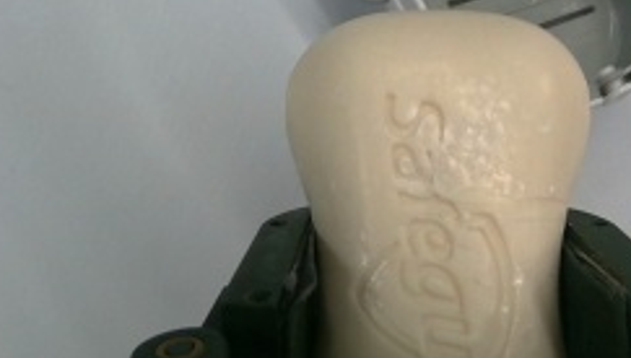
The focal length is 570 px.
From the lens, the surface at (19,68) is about 21.4 centimeters away.
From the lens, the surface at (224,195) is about 20.1 centimeters away.
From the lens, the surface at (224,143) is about 20.4 centimeters away.
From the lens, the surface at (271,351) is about 7.1 centimeters away.
